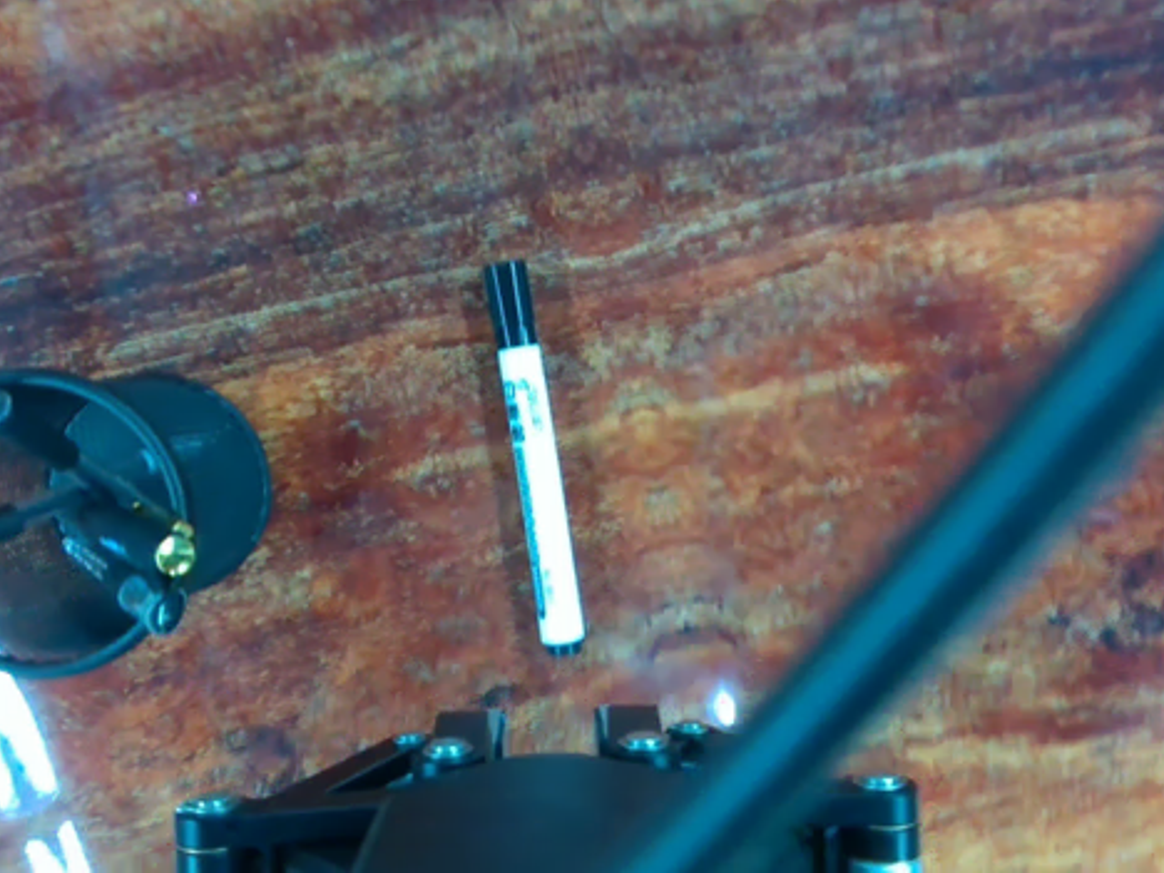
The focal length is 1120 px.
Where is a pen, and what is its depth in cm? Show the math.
Location: (548, 528)
Endpoints: (505, 265), (567, 655)
Apparent size = √((567 - 505)² + (655 - 265)²) = 395 px
Actual size ≈ 14.2 cm
Distance from the camera = focal length × actual size / apparent size = 1120 × 14.2 / 395 = 40.3 cm
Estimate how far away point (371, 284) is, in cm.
41.3
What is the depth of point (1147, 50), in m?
0.391
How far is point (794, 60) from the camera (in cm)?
39.8
